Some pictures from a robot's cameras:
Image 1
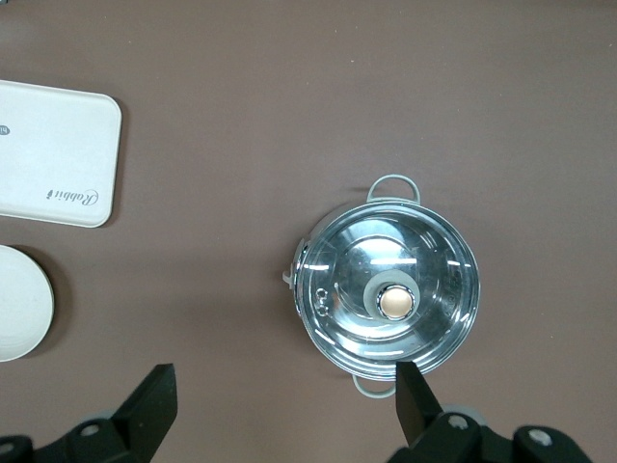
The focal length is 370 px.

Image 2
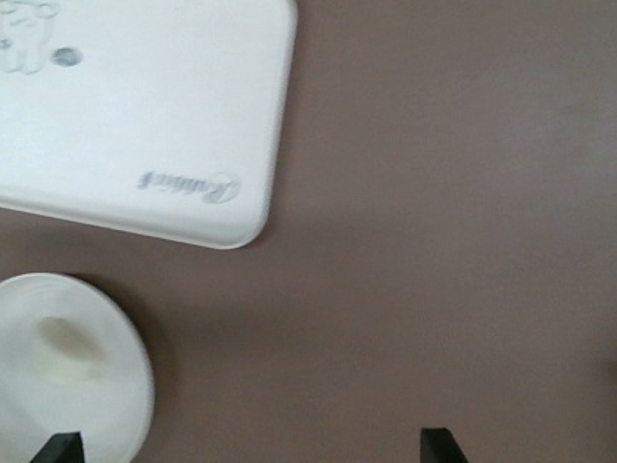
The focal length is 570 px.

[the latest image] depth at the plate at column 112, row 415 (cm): 50.3
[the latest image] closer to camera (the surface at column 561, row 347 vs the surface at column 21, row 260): surface at column 561, row 347
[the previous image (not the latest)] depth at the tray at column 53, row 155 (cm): 61.7
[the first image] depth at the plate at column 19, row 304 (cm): 62.5
